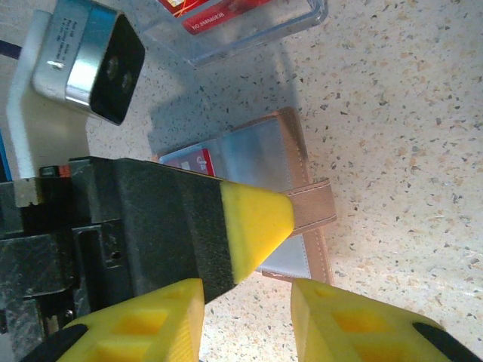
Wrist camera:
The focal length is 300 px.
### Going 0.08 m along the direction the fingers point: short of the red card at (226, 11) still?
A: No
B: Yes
B

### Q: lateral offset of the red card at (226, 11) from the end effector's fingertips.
0.012 m to the left

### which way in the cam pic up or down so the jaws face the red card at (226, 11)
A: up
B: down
A

